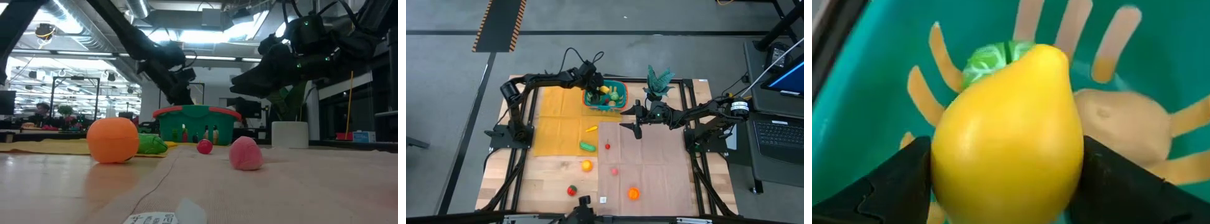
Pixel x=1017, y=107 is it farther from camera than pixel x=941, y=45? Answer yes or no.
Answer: no
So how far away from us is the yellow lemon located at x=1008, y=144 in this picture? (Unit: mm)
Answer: I'd estimate 84 millimeters.
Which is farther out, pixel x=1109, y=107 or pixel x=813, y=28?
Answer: The farther one is pixel x=813, y=28.
